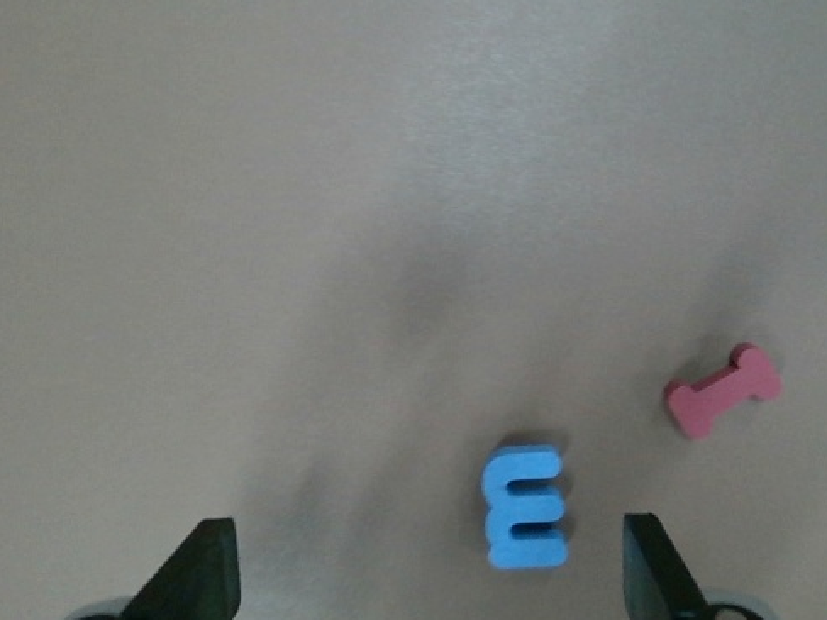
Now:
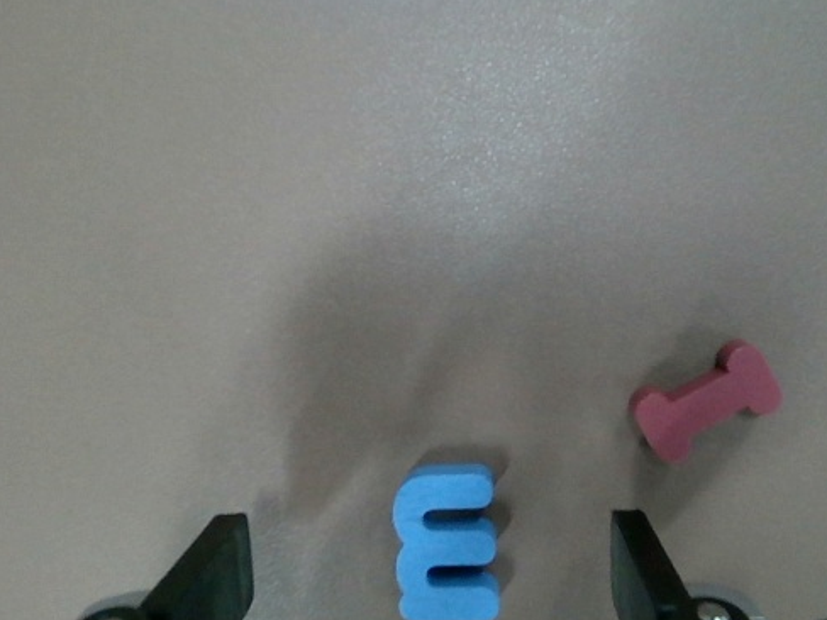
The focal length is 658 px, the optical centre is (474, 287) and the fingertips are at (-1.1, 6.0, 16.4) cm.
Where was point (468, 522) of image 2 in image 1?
[540, 489]
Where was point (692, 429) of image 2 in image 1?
[713, 412]
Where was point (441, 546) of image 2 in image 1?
[521, 508]
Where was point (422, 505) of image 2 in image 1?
[506, 477]
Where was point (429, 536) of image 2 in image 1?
[511, 500]
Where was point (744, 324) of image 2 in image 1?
[750, 329]
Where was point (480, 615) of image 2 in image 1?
[552, 561]
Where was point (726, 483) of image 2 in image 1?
[739, 453]
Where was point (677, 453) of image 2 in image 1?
[701, 431]
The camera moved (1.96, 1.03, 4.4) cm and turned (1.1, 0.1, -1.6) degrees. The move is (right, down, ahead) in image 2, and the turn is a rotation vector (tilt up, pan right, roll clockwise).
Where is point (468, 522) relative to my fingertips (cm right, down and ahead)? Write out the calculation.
In image 1: (540, 489)
Lens distortion: small
Corrected for the turn = (540, 489) rotated by (-1.1, -0.1, 1.6) degrees = (533, 505)
Disparity in x = 533 − 468 = 65 px
Pixels from centre = 533 − 474 = 59 px
Depth = (focal length × move right − pixels from centre × move ahead) / disparity = (658 × 1.96 − 59 × 4.4) / 65 = (1289.68 − 259.6) / 65 = 1030.08 / 65 = 15.8 cm
Right of the camera = (x − centre x) × depth / focal length = (468 − 474) × 15.8 / 658 = -0.1 cm
Down from the camera = (y − centre y) × depth / focal length = (522 − 287) × 15.8 / 658 = 5.6 cm
From the fingertips = (right, down, depth) − fingertips = (-0.1, 5.6, 15.8) − (-1.1, 6.0, 16.4) = (1.0, -0.4, -0.6) cm
Between the fingers? yes
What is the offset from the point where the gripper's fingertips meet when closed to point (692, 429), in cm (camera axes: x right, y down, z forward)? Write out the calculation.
In image 1: (713, 412)
Lens distortion: small
Corrected for the turn = (713, 412) rotated by (-1.1, -0.1, 1.6) degrees = (709, 432)
Disparity in x = 709 − 692 = 17 px
Pixels from centre = 709 − 474 = 235 px
Depth = (focal length × move right − pixels from centre × move ahead) / disparity = (658 × 1.96 − 235 × 4.4) / 17 = (1289.68 − 1034) / 17 = 255.68 / 17 = 15.0 cm
Right of the camera = (x − centre x) × depth / focal length = (692 − 474) × 15.0 / 658 = 5.0 cm
Down from the camera = (y − centre y) × depth / focal length = (429 − 287) × 15.0 / 658 = 3.2 cm
From the fingertips = (right, down, depth) − fingertips = (5.0, 3.2, 15.0) − (-1.1, 6.0, 16.4) = (6.1, -2.8, -1.4) cm
Between the fingers? no
